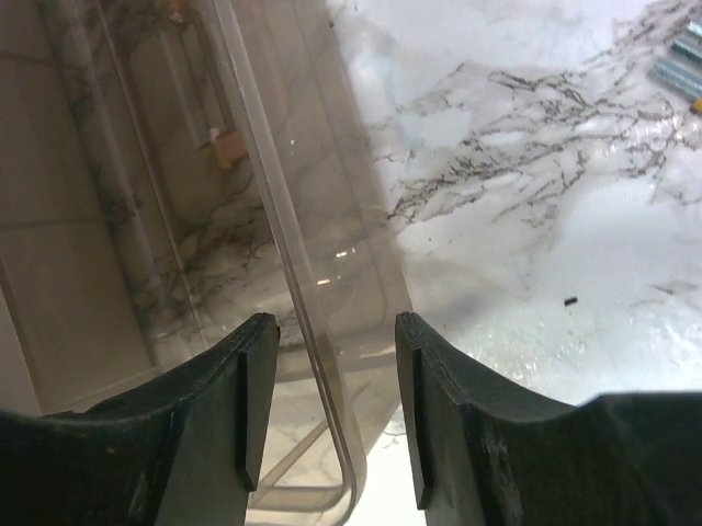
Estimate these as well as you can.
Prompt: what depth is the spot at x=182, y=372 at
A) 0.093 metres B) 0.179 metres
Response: A

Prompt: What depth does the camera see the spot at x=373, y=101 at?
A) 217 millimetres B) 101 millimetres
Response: A

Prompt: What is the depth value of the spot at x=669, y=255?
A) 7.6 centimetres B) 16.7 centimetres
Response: B

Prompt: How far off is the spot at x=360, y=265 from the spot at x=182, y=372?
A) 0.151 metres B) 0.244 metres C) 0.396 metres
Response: A

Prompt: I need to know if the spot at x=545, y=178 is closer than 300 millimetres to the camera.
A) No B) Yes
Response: B

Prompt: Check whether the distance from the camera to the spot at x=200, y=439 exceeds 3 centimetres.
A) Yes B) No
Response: A

